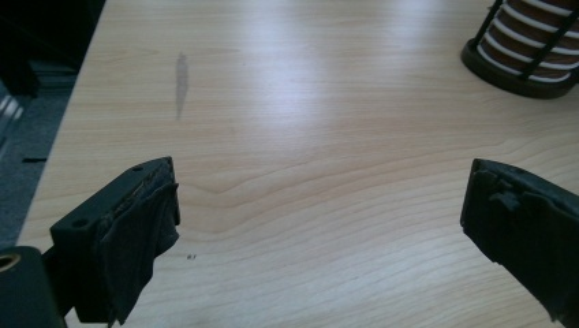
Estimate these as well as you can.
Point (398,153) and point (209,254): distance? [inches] 5.6
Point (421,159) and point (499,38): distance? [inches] 6.9
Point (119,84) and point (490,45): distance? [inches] 13.4
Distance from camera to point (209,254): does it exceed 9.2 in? no
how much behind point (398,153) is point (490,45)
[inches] 3.3
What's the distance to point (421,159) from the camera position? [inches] 8.1
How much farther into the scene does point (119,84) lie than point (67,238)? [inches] 6.6
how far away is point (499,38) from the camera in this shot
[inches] 11.1
